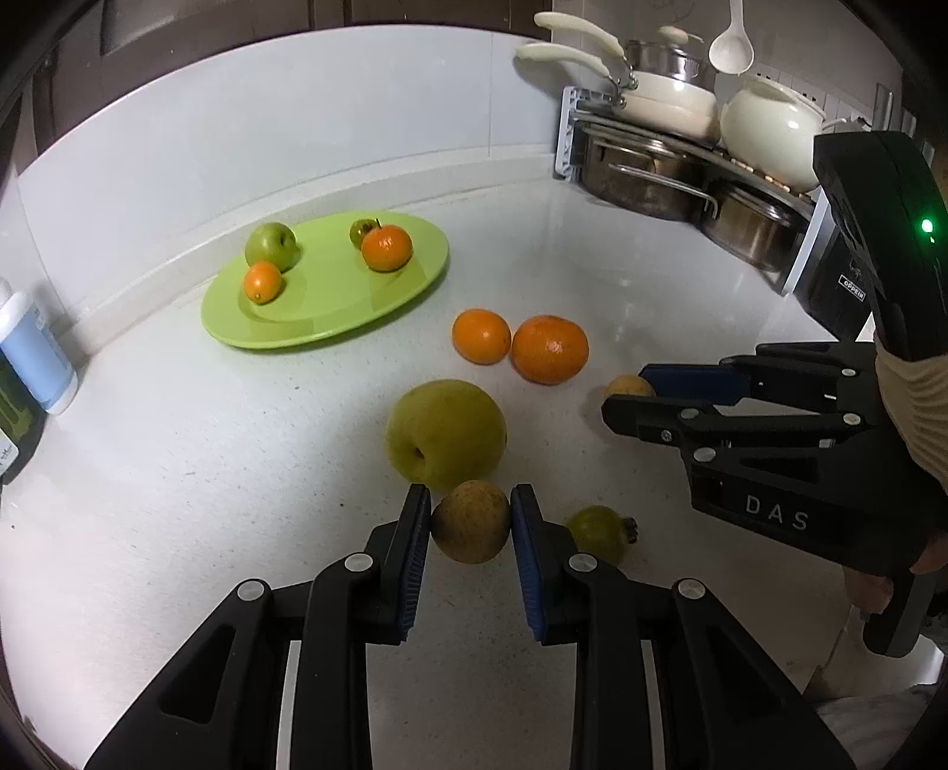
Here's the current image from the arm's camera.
> Does the smooth orange located at 551,349 measure less than 7cm from side to side?
yes
> Tell me: the metal pot located at 755,228 or the green apple located at 445,431, which is nearer the camera?
green apple
> need distance the smooth orange located at 551,349 to the green apple located at 445,431
[centimeters]
8.3
> Which is further into the scene, the lime green plate located at 330,295 or the smooth orange located at 551,349?
lime green plate
